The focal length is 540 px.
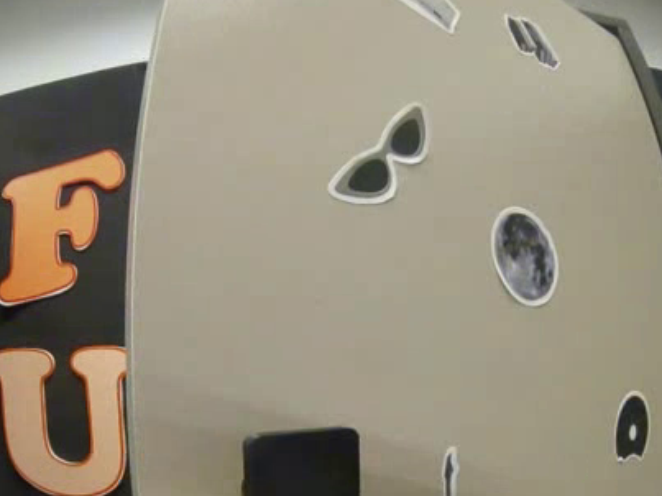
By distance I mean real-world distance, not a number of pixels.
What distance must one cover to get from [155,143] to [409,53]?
103 millimetres

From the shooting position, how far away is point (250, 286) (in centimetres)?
14.1

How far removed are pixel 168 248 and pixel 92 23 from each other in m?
1.14

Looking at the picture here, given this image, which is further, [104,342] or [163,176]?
[104,342]

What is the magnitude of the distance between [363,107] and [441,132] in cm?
3.0

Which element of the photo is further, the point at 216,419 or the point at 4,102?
the point at 4,102

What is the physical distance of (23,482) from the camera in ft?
2.21

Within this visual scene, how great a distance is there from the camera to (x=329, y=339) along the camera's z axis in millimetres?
145

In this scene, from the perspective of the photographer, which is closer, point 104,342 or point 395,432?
point 395,432

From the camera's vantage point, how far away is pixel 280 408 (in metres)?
0.13

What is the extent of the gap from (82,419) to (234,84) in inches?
28.42

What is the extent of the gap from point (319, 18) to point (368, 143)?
0.196 feet

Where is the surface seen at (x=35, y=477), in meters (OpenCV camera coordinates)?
(-0.469, 0.381, 0.676)

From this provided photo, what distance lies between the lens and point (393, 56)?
0.18m

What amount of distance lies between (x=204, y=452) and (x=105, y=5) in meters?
1.24

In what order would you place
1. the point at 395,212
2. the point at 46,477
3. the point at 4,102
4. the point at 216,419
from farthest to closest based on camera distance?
the point at 4,102, the point at 46,477, the point at 395,212, the point at 216,419

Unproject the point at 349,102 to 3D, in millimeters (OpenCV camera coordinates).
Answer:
(6, -55, 170)

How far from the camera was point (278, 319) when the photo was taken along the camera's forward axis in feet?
0.46

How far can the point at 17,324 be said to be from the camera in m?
0.76

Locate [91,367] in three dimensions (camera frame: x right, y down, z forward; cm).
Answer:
(-35.5, 18.5, 72.1)

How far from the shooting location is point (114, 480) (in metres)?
0.66

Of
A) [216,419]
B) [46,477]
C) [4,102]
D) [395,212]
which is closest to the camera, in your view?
[216,419]

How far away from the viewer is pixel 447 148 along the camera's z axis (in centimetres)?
18.2
